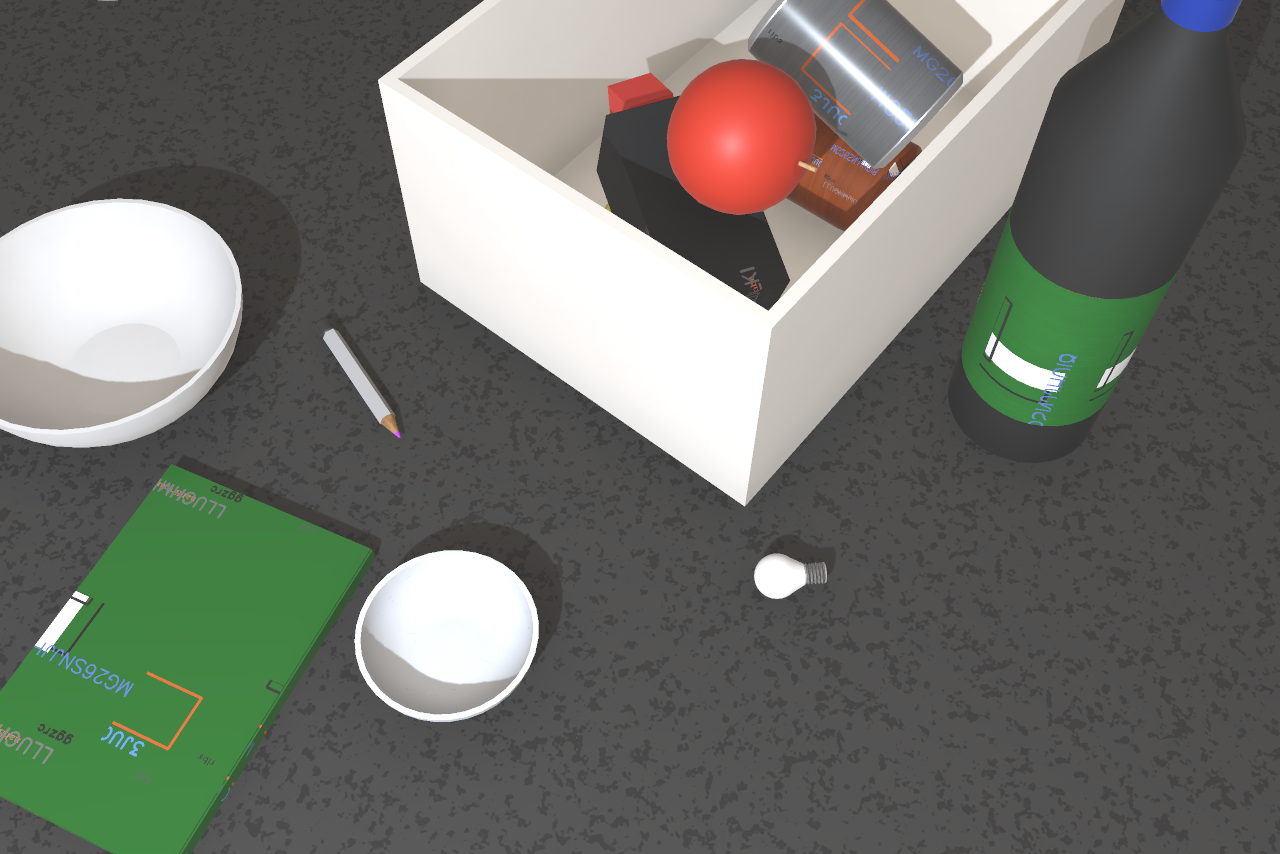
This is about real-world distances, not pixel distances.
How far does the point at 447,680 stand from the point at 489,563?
65 millimetres

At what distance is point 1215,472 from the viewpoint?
0.771 meters

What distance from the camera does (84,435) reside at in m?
0.711

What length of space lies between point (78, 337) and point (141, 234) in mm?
75

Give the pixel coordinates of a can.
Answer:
[859, 69]

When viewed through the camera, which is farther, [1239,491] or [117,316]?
[117,316]

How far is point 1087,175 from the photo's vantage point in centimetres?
59.0

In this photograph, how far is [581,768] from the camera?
0.673m

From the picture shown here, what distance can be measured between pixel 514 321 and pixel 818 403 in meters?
0.188

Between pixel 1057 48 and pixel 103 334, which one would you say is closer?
pixel 1057 48

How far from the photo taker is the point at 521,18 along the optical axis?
76.1 centimetres

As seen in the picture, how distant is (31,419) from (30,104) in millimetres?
289

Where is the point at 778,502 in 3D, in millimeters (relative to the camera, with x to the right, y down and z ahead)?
(80, 44, 758)

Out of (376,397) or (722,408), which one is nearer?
(722,408)

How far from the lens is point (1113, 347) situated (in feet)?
2.232

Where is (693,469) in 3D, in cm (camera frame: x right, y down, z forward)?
(3.1, 2.5, 76.8)

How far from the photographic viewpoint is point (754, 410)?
675 millimetres

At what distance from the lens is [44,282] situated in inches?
31.72

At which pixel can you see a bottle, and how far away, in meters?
[1099, 229], 0.607 meters
